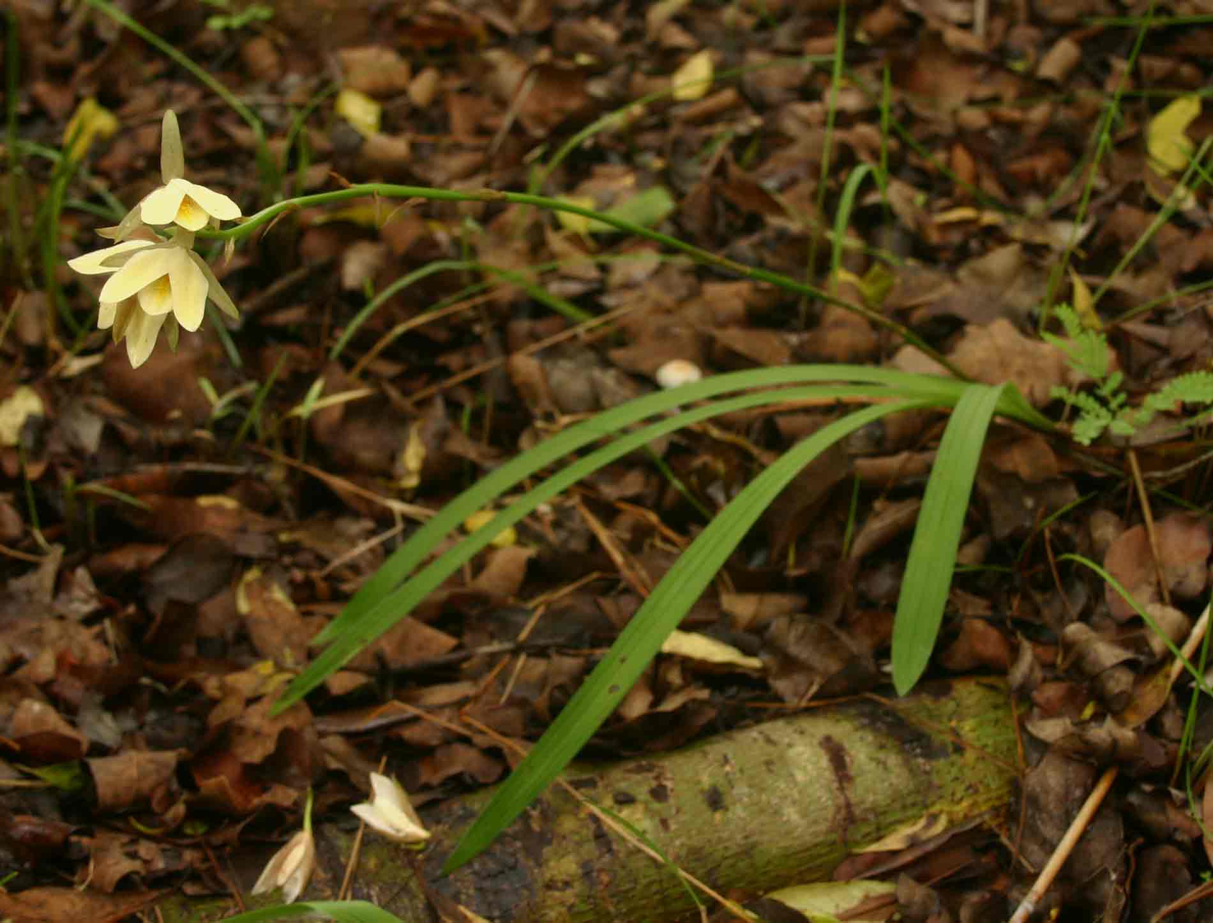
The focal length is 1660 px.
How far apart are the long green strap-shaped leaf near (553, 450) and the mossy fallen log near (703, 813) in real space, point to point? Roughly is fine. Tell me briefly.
It comes to 186 millimeters.
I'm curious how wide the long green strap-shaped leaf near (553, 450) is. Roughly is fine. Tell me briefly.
Something like 19 millimeters.
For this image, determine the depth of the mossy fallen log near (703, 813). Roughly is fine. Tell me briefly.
Depth: 720 millimeters.
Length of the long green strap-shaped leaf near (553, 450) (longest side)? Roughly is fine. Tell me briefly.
Maybe 371 millimeters.
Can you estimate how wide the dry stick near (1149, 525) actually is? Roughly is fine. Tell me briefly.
I'd say 3 millimeters.
